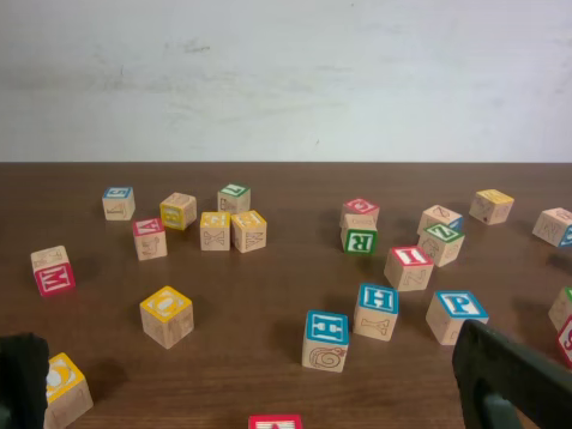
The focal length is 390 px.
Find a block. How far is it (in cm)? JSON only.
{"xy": [164, 308], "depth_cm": 30.1}
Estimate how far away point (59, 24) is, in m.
0.52
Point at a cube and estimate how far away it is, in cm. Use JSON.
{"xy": [456, 307], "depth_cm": 30.5}
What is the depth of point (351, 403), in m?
0.27
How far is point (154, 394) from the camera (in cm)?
27.0
